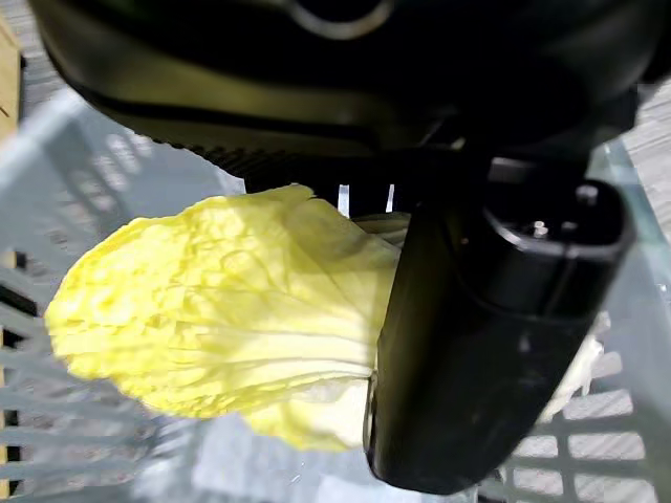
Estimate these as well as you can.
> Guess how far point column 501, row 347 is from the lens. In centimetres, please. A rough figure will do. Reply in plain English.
Somewhere near 5 centimeters.
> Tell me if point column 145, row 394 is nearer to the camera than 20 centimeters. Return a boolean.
True
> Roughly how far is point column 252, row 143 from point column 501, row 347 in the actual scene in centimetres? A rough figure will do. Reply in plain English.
It comes to 6 centimeters.
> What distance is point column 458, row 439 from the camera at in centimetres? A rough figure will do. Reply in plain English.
The camera is 7 centimeters from point column 458, row 439.
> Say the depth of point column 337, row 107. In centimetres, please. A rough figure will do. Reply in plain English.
Close to 5 centimeters.
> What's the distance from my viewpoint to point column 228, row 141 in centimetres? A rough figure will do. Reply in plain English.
Point column 228, row 141 sits about 7 centimeters away.
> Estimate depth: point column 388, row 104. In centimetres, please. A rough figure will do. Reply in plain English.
Looks like 5 centimeters.
